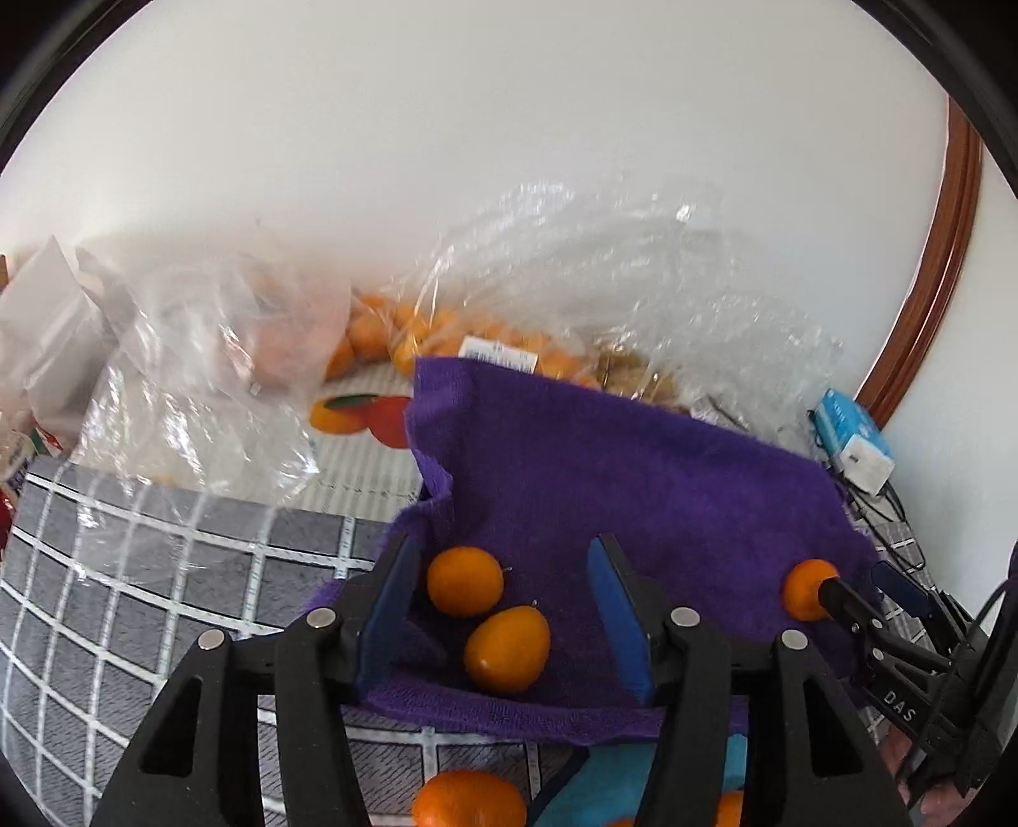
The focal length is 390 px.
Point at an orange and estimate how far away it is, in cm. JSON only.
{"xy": [464, 576], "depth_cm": 15.1}
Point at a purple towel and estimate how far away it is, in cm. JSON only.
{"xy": [532, 466], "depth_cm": 24.0}
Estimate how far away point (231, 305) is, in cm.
19.4
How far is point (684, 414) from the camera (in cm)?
26.8
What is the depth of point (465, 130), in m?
0.25
